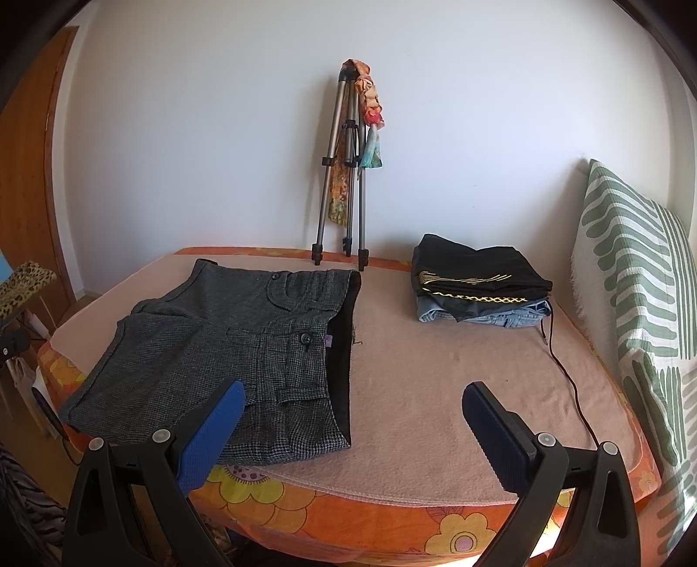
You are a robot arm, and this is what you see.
Range to the tripod?
Answer:
~53.0cm
Which is farther from the spot the photo was taken from, pixel (x=339, y=233) or pixel (x=427, y=516)?
Answer:
Pixel (x=339, y=233)
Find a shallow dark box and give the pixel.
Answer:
No shallow dark box in view, so I can't say.
